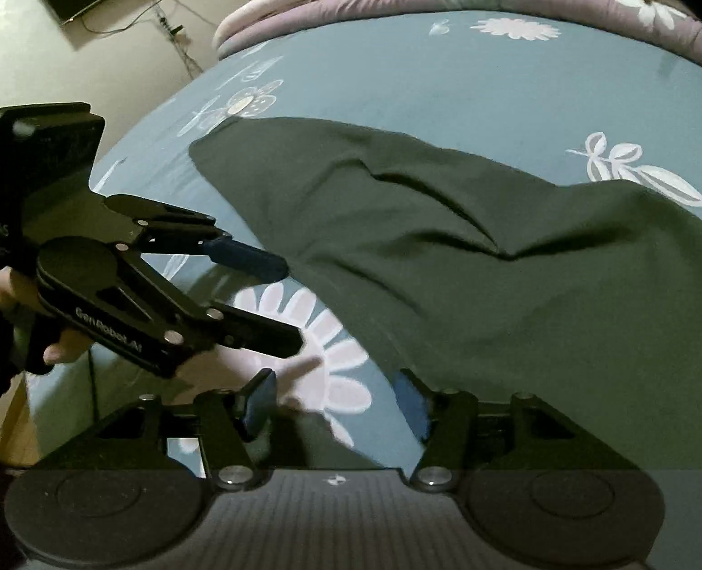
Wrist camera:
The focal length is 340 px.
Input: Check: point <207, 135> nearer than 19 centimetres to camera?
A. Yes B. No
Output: B. No
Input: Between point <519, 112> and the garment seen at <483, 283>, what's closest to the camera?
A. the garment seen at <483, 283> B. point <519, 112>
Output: A. the garment seen at <483, 283>
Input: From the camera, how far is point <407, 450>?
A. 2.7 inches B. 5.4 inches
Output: B. 5.4 inches
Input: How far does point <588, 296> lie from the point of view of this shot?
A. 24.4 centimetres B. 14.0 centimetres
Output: B. 14.0 centimetres
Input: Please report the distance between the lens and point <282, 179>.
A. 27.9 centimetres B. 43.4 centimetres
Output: A. 27.9 centimetres
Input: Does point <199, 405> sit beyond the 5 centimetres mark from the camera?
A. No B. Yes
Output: B. Yes
